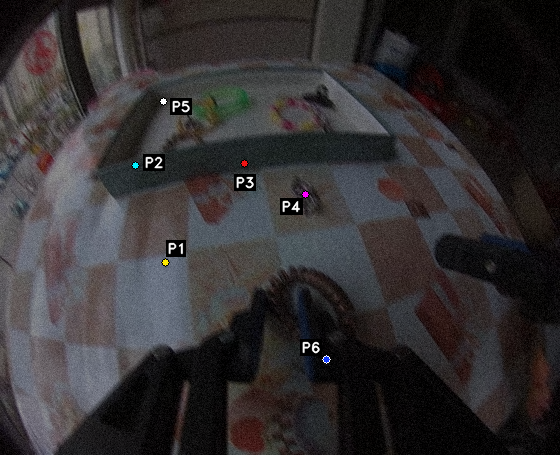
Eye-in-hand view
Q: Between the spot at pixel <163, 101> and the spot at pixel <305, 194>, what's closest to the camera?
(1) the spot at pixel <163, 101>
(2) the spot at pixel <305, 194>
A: 2
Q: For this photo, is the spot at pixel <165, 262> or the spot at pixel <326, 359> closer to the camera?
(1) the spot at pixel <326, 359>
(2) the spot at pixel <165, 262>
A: 1
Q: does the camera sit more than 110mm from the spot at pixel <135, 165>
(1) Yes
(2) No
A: 1
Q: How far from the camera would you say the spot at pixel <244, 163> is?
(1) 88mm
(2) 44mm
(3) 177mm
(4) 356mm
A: 3
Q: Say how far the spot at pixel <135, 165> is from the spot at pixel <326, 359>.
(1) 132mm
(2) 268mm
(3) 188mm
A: 3
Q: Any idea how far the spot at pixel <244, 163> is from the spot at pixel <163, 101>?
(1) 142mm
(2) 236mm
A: 2
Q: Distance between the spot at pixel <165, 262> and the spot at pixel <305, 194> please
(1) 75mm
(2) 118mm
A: 2
